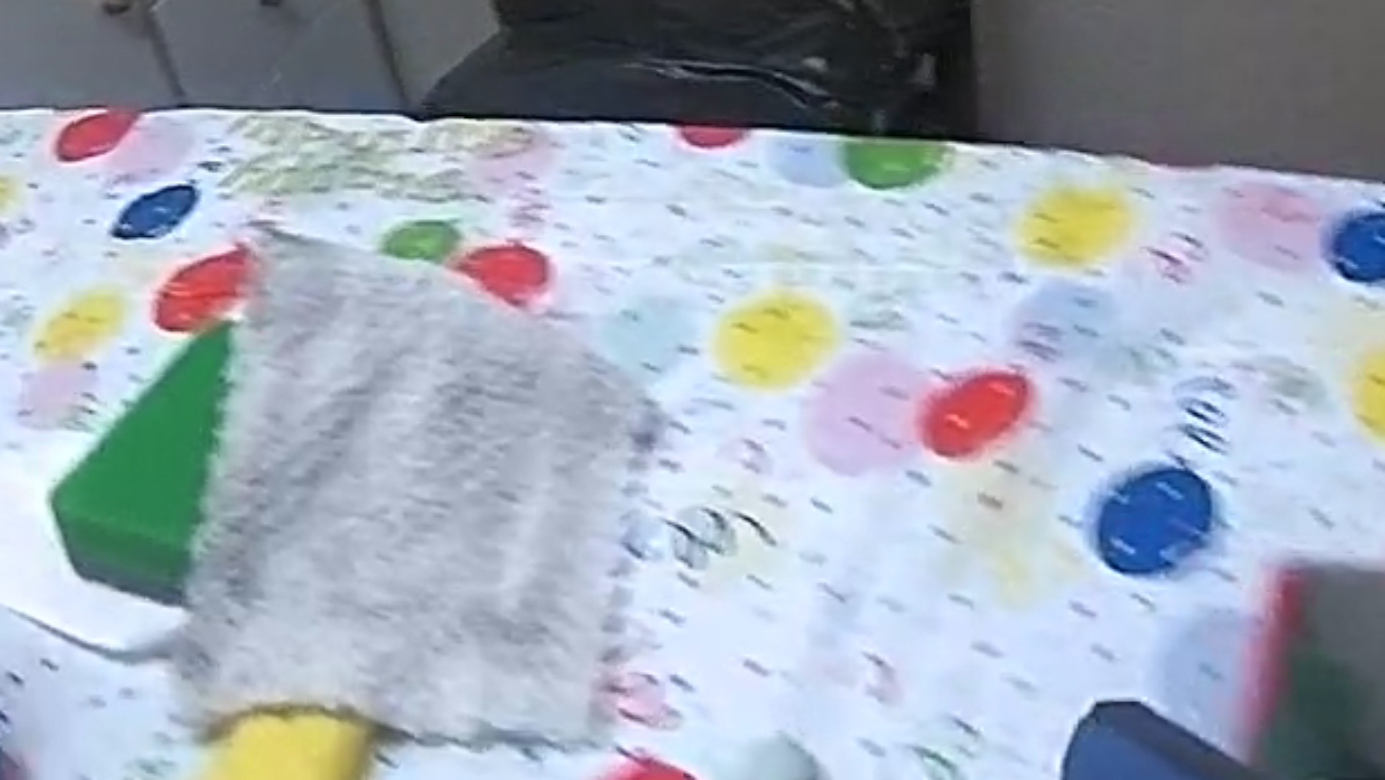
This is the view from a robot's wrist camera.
<question>If you stood in front of the camera facing into its lens, which hand would be on the side of the green sponge: left or right? Return JSON.</question>
<answer>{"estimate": "right"}</answer>
<question>To move the green sponge farther from the frame's centre, would a left or right pan of the camera help? Return JSON.</question>
<answer>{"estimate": "right"}</answer>
